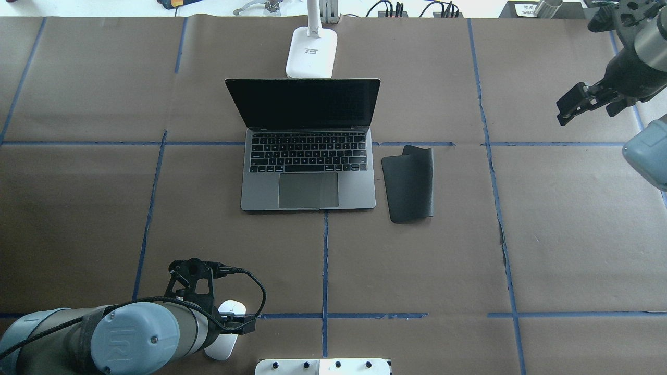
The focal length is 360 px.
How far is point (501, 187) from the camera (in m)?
0.858
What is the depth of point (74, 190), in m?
0.849
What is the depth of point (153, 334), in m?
0.384
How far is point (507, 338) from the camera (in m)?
0.741
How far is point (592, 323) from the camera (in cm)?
75.7
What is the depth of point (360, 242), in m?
0.814
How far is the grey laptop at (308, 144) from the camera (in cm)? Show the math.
Physical size ≈ 31.1 cm
Edges: (244, 144), (371, 144)
Size in pixels = 371 - 244 = 127 px
Distance = focal length · physical size / size in pixels = 360 · 31.1 / 127 = 88.2 cm
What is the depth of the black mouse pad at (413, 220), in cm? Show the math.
Physical size ≈ 9.0 cm
Edges: (393, 223), (433, 216)
Size in pixels = √((433 - 393)² + (223 - 216)²) = 41 px
Distance = focal length · physical size / size in pixels = 360 · 9.0 / 41 = 79.0 cm
